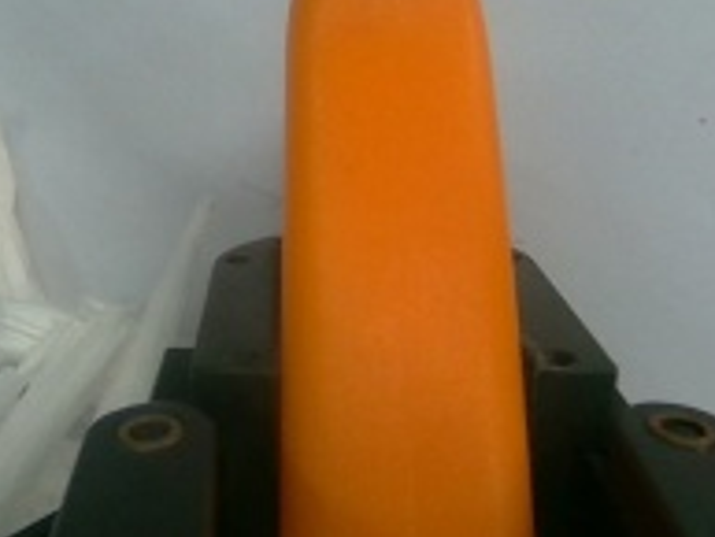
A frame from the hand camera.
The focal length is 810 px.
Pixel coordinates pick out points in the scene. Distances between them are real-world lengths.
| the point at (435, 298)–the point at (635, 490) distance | 2.4 cm |
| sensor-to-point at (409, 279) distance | 7.9 cm |
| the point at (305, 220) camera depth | 8.2 cm |
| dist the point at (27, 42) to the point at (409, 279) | 13.1 cm |
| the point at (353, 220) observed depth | 8.1 cm |
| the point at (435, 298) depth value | 7.8 cm |
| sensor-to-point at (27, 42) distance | 17.2 cm |
